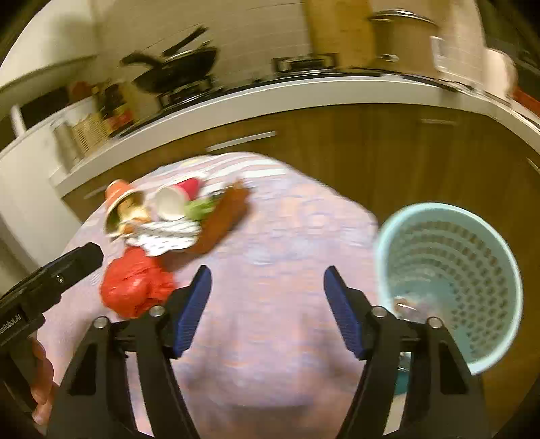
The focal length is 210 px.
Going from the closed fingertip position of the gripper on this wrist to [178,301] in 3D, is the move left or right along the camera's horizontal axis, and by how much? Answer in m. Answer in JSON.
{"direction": "left", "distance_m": 0.040}

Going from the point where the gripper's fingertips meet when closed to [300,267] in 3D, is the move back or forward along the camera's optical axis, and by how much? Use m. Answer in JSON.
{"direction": "forward", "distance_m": 0.055}

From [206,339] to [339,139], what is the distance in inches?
17.10

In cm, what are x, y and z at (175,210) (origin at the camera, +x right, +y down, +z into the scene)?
(-13.0, -1.4, 26.9)

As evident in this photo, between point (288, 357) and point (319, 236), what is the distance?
0.120 m

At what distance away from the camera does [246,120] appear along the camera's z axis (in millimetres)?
380

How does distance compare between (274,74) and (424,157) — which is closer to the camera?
(424,157)

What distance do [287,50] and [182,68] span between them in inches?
19.76

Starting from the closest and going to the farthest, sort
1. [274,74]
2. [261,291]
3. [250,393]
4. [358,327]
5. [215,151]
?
1. [358,327]
2. [250,393]
3. [261,291]
4. [215,151]
5. [274,74]

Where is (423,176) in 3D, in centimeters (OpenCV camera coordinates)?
(44.2, -12.4, 46.8)

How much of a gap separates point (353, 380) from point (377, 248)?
0.556 ft

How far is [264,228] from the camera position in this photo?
227mm

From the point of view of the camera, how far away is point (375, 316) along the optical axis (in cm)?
6.9

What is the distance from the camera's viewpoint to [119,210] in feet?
0.873

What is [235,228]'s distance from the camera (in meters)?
0.232

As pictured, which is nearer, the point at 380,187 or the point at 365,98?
the point at 365,98

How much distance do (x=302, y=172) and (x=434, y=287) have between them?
0.402 metres

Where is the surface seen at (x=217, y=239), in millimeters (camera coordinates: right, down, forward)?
(-56, 21, 217)

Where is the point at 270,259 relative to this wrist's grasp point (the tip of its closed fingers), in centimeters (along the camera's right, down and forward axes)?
(0.0, 0.1, 6.7)

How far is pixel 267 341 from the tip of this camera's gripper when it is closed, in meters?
0.058

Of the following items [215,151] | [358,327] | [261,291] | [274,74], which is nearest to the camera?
[358,327]

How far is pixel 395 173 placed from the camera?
46.6 cm

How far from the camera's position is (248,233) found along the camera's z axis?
224 millimetres

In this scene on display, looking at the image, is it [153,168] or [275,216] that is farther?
[153,168]

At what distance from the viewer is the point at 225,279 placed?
190 millimetres

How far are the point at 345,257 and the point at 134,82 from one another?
0.740 meters

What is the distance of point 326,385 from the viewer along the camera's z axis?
0.352ft
